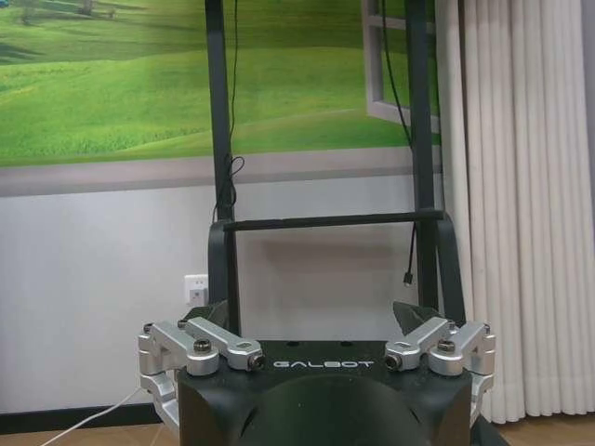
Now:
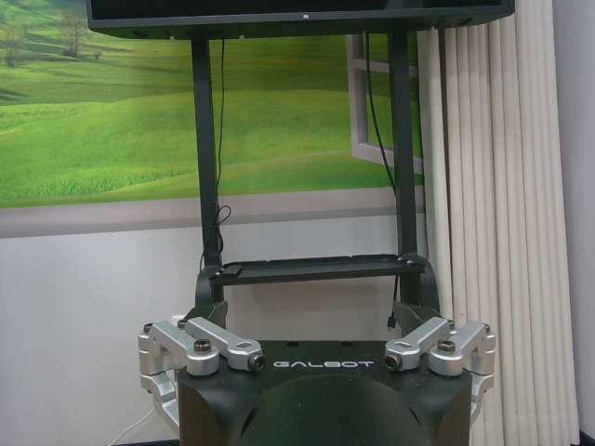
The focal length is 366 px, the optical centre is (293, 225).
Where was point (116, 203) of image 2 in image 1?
[130, 162]
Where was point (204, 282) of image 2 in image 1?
[217, 231]
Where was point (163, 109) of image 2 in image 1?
[176, 67]
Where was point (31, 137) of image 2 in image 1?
[46, 95]
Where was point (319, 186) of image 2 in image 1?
[333, 145]
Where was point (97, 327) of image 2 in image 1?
[110, 286]
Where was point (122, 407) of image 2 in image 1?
[135, 367]
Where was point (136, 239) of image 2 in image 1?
[149, 197]
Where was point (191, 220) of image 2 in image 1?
[204, 179]
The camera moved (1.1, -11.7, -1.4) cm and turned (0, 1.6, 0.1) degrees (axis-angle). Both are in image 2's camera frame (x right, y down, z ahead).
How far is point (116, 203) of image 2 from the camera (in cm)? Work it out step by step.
In image 1: (130, 162)
Lens distortion: small
Corrected for the turn = (130, 162) rotated by (0, -1.6, -0.1) degrees = (117, 161)
Disparity in y = 161 − 203 = -42 px
Pixels from centre = 161 − 225 = -64 px
Depth = (focal length × move down − pixels from centre × move ahead) ÷ disparity = (366 × (-11.7) − (-64) × (-1.4)) ÷ (-42) = (-4282.2 − 89.6) ÷ (-42) = -4371.8 ÷ (-42) = 104.1 cm
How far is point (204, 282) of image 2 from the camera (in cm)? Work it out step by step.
In image 1: (217, 231)
Lens distortion: small
Corrected for the turn = (217, 231) rotated by (0, -1.6, -0.1) degrees = (206, 231)
Disparity in y = 231 − 282 = -51 px
Pixels from centre = 231 − 225 = 6 px
Depth = (focal length × move down − pixels from centre × move ahead) ÷ disparity = (366 × (-11.7) − 6 × (-1.4)) ÷ (-51) = (-4282.2 − (-8.4)) ÷ (-51) = -4273.8 ÷ (-51) = 83.8 cm
